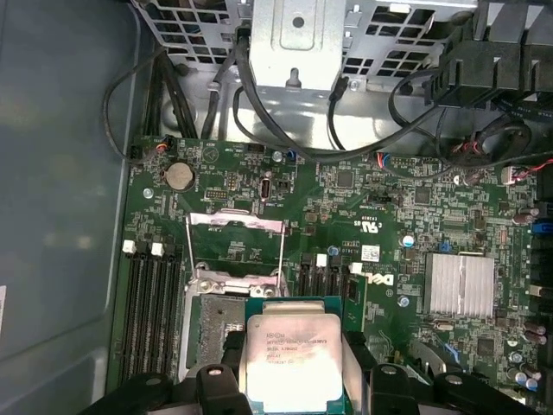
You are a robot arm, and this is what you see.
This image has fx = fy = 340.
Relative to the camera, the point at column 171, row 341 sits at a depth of 248 millimeters.
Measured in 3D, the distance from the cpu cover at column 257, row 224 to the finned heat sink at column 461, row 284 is 150 millimeters.
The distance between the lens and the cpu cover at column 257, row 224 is 248 millimeters.
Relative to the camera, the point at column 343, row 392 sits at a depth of 155 millimeters.
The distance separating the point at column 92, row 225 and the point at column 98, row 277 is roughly 38 millimeters.
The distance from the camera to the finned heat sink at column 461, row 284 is 239 millimeters.
